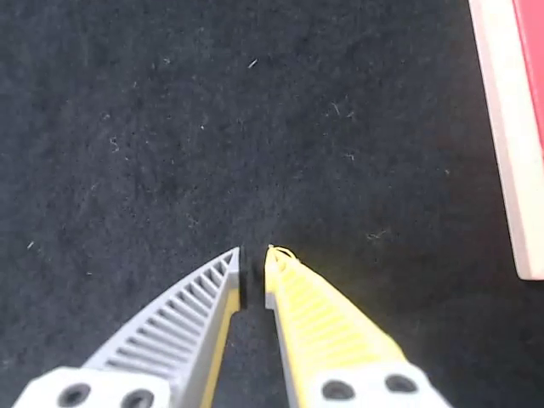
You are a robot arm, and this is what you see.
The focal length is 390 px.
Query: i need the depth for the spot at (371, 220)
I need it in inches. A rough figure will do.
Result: 5 in.
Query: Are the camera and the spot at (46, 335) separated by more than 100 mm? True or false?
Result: True.
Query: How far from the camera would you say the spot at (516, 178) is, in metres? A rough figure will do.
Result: 0.13 m.
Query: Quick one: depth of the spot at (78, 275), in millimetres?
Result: 151 mm.
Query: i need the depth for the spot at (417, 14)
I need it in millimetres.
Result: 146 mm.
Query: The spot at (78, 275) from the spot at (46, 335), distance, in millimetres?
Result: 26 mm.
